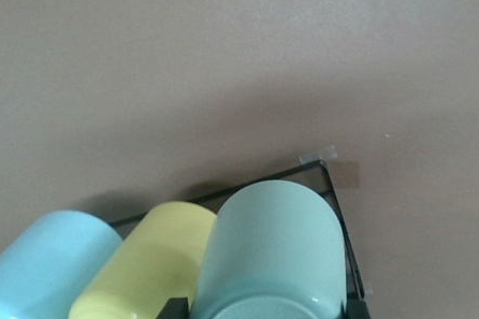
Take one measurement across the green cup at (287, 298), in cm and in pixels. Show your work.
Real size ≈ 5.2 cm
Opposite edges: (195, 294), (346, 301)
Apparent size = sqrt((346 - 195)^2 + (301 - 294)^2) = 151 px
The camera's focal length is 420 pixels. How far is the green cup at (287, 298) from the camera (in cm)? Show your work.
Depth = focal length * real size / apparent size = 420 * 5.2 / 151 = 14.5 cm
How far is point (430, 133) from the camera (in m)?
0.34
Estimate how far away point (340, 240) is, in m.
0.20
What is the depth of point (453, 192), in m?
0.35
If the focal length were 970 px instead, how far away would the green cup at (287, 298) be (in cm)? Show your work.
Depth = focal length * real size / apparent size = 970 * 5.2 / 151 = 33.4 cm
